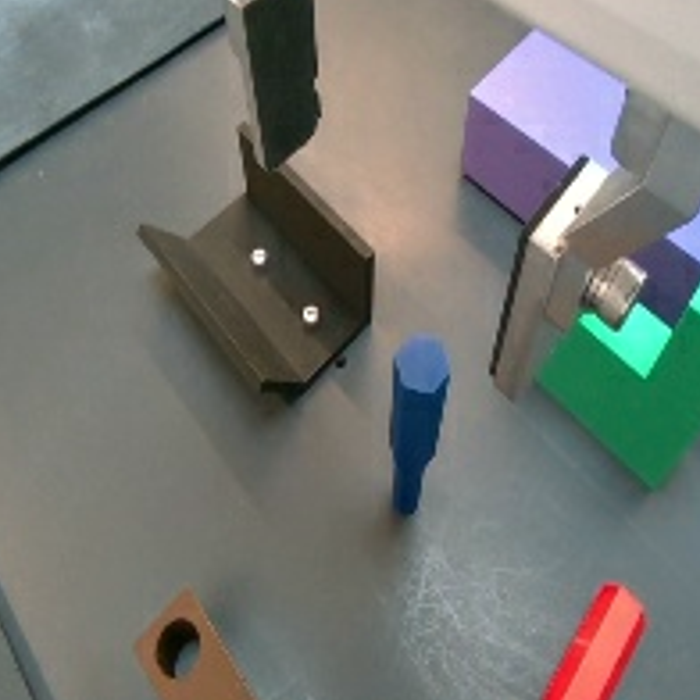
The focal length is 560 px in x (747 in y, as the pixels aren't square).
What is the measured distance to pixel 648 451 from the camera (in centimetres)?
29.2

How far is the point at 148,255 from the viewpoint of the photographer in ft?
1.250

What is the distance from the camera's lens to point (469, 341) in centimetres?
34.8

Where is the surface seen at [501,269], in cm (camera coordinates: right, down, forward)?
(10.2, -4.0, 37.2)

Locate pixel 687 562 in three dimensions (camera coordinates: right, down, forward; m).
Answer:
(0.177, 0.084, 0.286)

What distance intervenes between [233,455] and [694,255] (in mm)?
271

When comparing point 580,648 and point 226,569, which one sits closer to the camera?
point 580,648

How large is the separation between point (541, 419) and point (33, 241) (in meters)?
0.348

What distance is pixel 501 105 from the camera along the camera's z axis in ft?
1.184

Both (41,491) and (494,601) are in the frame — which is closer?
(494,601)

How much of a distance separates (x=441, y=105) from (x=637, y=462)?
0.843ft

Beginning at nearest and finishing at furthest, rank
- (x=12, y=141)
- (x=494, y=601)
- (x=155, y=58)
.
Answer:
(x=494, y=601), (x=12, y=141), (x=155, y=58)

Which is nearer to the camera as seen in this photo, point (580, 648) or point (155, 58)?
point (580, 648)

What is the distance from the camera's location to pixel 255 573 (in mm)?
288

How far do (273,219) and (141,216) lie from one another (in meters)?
0.097

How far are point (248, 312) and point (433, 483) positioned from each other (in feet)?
0.457

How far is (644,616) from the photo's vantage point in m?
0.259

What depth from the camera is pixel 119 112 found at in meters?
0.447

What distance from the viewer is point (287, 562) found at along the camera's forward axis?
0.951ft

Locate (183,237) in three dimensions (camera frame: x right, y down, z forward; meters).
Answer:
(-0.112, -0.057, 0.377)

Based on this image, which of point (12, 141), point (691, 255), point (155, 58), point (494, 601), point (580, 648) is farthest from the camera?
point (155, 58)

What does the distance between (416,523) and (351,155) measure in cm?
22.1

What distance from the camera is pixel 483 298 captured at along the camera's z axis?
0.362 metres
